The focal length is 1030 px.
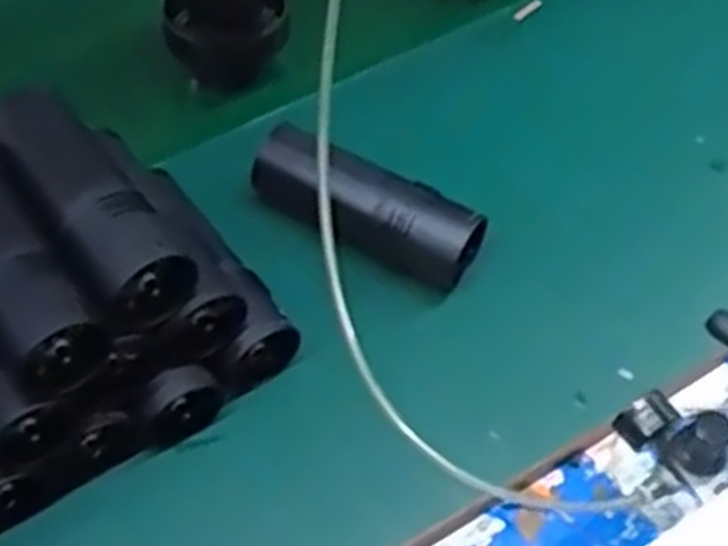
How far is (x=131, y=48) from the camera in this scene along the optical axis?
36.01 inches

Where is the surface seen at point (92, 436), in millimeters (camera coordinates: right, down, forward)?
(-161, 97, 600)

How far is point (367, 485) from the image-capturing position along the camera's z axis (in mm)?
626

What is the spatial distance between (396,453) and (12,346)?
0.246m

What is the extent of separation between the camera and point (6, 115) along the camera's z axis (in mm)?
620

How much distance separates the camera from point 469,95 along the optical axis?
0.822 meters

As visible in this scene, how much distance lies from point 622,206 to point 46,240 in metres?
0.433

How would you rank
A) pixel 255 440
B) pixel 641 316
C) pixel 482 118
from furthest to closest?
pixel 482 118, pixel 641 316, pixel 255 440

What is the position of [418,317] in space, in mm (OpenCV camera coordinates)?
(36, 31, 708)

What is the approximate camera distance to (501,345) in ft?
2.316

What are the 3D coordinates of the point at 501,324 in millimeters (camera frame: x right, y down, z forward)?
(94, 35, 716)

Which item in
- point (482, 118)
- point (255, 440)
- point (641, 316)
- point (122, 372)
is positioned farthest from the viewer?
point (482, 118)

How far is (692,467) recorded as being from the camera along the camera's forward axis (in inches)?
20.94

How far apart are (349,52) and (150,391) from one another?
0.469 meters

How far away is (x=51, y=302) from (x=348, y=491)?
0.712 feet

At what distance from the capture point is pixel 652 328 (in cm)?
71.8

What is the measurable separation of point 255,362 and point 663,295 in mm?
291

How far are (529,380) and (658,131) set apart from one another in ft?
0.837

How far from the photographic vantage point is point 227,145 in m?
0.790

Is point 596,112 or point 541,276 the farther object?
point 596,112

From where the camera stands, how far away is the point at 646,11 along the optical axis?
0.889 meters

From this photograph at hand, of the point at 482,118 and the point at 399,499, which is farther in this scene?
the point at 482,118

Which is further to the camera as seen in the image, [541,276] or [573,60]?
[573,60]
